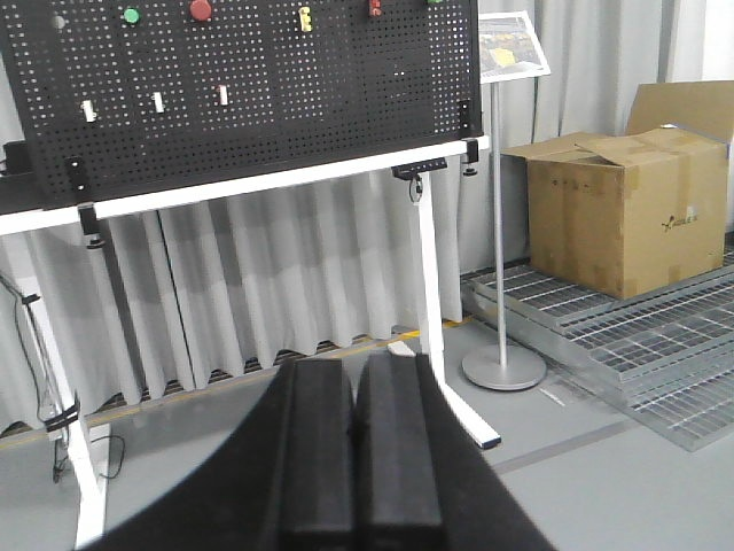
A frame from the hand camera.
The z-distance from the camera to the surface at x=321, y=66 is four feet.
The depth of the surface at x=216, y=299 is six feet.
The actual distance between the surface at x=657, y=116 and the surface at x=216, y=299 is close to six feet.
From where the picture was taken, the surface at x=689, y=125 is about seven feet away.
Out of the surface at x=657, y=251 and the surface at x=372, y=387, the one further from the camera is the surface at x=657, y=251.
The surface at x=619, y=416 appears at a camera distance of five feet.
